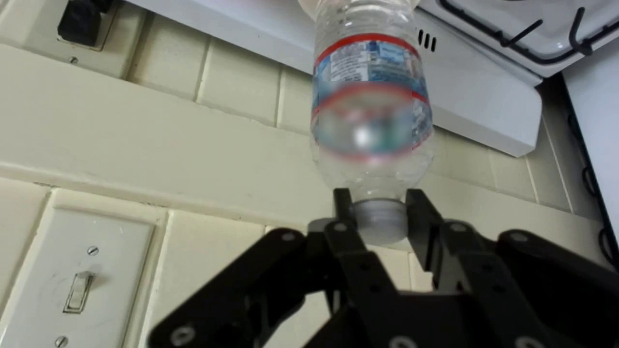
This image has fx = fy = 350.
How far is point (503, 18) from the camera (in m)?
0.44
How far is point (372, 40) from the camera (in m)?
0.20
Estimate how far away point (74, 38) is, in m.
0.30
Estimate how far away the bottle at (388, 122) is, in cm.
19.0
